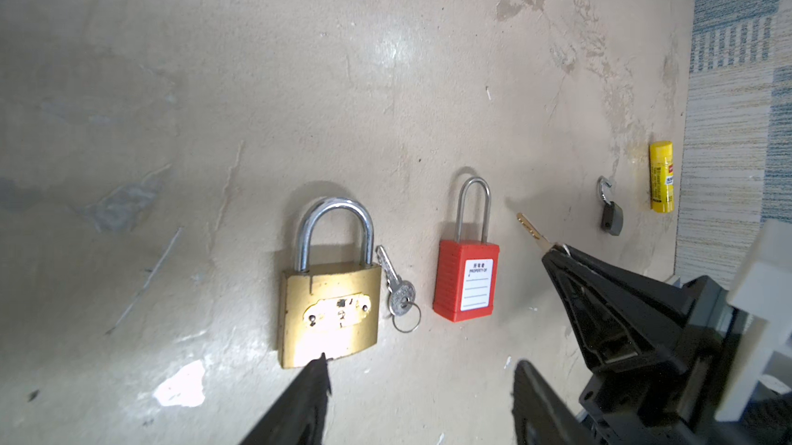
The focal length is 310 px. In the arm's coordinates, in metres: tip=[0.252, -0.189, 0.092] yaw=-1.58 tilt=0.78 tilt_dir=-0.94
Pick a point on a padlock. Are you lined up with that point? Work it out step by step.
Padlock: at (332, 293)
Going straight down, the gripper lands at: (332, 317)
Gap right in the picture ≈ 0.000 m
Gap up in the picture ≈ 0.010 m
Picture right, in the arm's axes = (cos(yaw), sin(yaw)) = (cos(-1.58), sin(-1.58)) = (-0.009, -1.000)
Picture up, in the arm's axes = (-sin(yaw), cos(yaw)) = (1.000, -0.009)
Move = gap right × picture right + gap up × picture up = 0.000 × (-0.009, -1.000) + 0.010 × (1.000, -0.009) = (0.010, 0.000) m
Target = tip + move = (0.252, -0.189) + (0.010, 0.000) = (0.262, -0.189) m
Distance to move = √(0.010² + 0.000²) = 0.010 m
Lined up (within 0.02 m)? 0.010 < 0.02, so yes
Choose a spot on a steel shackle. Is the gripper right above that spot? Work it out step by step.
Steel shackle: at (325, 204)
Going straight down, the gripper lands at: (332, 317)
Gap right in the picture ≈ 0.000 m
Gap up in the picture ≈ 0.048 m
Picture right, in the arm's axes = (cos(yaw), sin(yaw)) = (cos(-1.58), sin(-1.58)) = (-0.009, -1.000)
Picture up, in the arm's axes = (-sin(yaw), cos(yaw)) = (1.000, -0.009)
Move = gap right × picture right + gap up × picture up = 0.000 × (-0.009, -1.000) + 0.048 × (1.000, -0.009) = (0.048, 0.000) m
Target = tip + move = (0.252, -0.189) + (0.048, 0.000) = (0.300, -0.189) m
Distance to move = √(0.048² + 0.000²) = 0.048 m
Lined up (within 0.02 m)? 0.048 ≥ 0.02, so no
